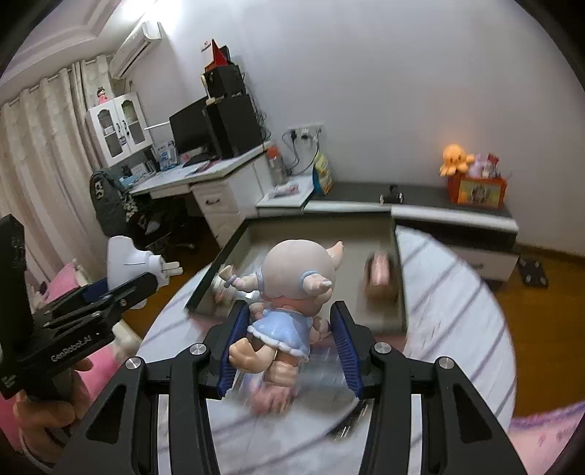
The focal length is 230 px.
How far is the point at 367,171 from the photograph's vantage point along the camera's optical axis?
1250mm

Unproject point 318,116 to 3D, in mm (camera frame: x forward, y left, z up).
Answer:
(1158, -181, 797)

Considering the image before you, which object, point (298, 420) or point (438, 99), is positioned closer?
point (298, 420)

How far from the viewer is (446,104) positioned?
2.507 feet

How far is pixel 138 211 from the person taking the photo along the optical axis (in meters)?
1.495

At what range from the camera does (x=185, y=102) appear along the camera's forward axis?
1446 mm

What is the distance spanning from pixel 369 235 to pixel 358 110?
3.367 feet

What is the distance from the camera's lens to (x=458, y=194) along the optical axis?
34.18 inches

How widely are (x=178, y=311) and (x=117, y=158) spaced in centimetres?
219.1

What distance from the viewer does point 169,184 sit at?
4.247ft

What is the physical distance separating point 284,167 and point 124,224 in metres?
1.271

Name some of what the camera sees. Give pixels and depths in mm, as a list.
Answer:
- blue dress (282,329): 96 mm
- striped cloth (456,329): 208 mm

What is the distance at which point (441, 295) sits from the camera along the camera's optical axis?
0.827 ft

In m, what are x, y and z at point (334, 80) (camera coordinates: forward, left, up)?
(0.972, -0.259, 0.941)

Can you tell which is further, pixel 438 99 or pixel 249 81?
pixel 249 81

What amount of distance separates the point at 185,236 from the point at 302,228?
6.043 ft

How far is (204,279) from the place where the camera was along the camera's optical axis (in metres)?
0.323

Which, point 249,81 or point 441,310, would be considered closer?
point 441,310
